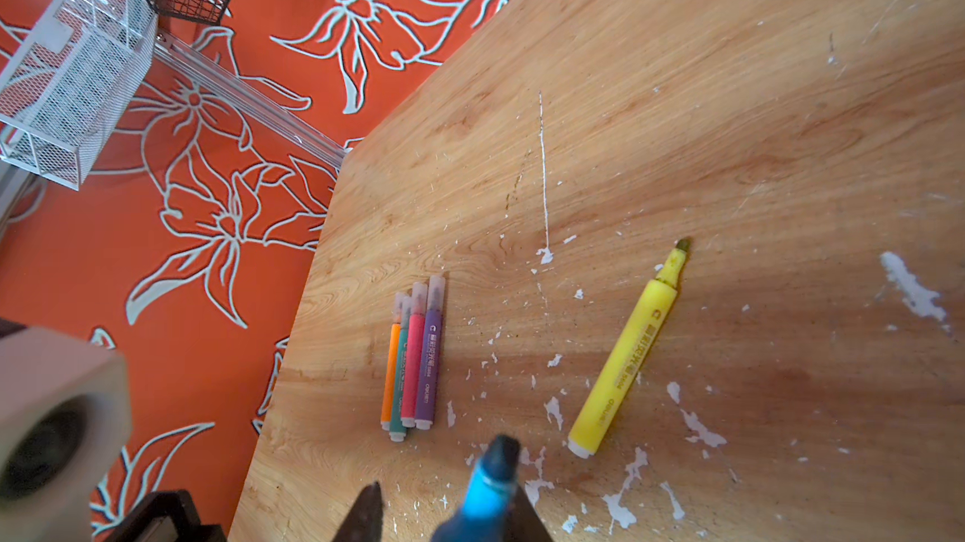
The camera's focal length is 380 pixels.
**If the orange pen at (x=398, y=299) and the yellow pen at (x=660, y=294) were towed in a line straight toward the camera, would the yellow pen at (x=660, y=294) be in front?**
yes

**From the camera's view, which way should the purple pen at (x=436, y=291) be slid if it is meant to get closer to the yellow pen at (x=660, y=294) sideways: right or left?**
right

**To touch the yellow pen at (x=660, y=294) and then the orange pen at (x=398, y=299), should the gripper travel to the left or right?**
left

